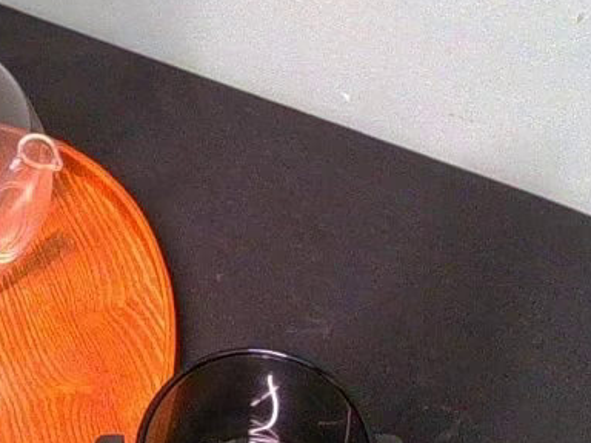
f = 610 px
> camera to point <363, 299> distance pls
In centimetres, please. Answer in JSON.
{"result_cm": 27.4}
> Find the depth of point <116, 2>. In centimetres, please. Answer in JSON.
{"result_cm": 40.9}
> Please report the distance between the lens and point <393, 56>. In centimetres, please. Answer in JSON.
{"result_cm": 32.9}
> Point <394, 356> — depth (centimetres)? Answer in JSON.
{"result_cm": 25.3}
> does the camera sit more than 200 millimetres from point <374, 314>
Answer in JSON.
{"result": true}
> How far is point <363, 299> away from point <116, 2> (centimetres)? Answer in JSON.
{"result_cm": 27.2}
